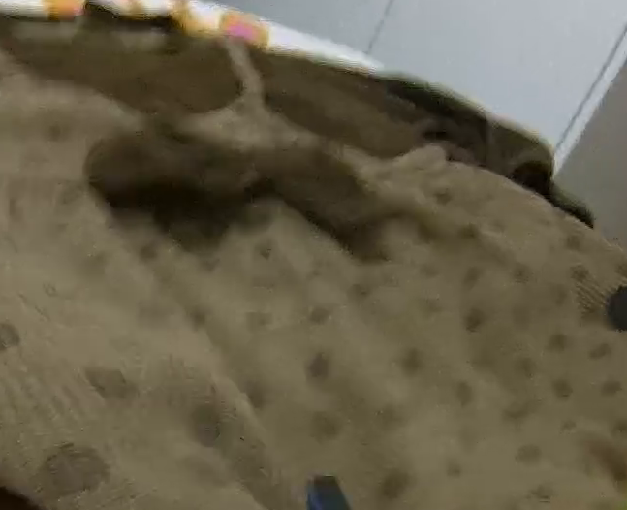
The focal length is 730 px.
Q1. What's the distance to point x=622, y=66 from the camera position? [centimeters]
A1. approx. 83.4 centimeters

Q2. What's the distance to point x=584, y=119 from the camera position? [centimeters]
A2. approx. 87.9 centimeters

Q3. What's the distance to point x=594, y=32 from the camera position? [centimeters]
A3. approx. 85.3 centimeters

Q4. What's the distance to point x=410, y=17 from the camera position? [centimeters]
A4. approx. 108.1 centimeters

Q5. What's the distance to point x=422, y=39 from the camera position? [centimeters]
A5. approx. 107.0 centimeters

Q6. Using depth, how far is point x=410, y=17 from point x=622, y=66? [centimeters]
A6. approx. 36.4 centimeters

